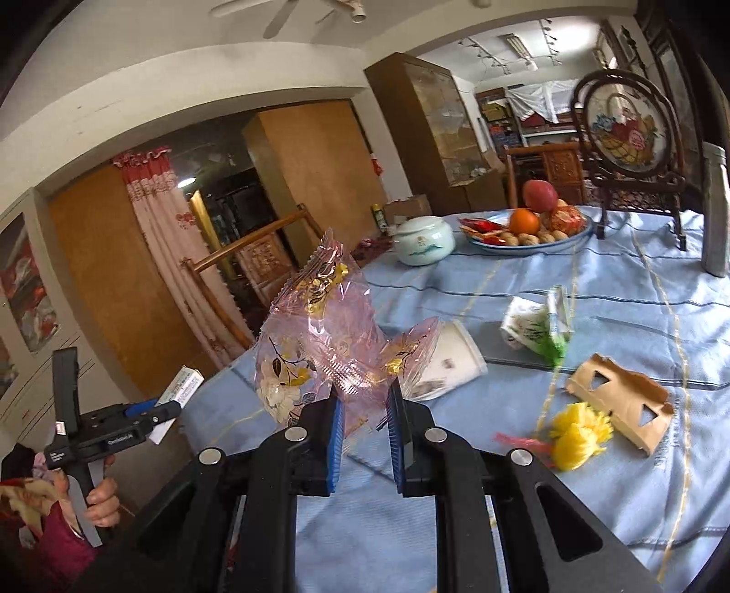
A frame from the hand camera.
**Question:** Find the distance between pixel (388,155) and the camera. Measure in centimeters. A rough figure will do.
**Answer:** 244 centimeters

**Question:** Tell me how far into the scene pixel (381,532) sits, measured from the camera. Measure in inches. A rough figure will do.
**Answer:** 6 inches

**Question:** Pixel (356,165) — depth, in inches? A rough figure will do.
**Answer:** 94 inches

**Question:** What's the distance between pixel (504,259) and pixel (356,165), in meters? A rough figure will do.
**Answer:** 2.33 meters

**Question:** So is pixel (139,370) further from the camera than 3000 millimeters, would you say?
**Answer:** no

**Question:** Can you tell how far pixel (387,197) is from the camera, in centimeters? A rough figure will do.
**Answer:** 273 centimeters

